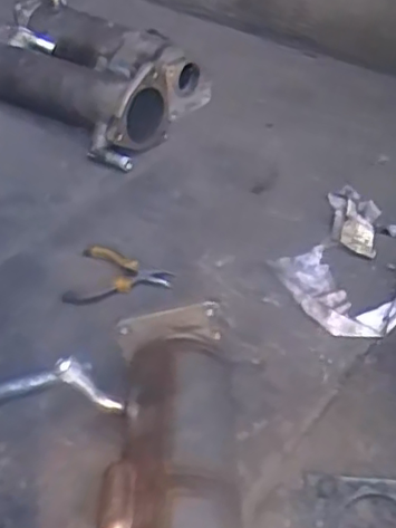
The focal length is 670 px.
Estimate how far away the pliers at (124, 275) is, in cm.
75.5
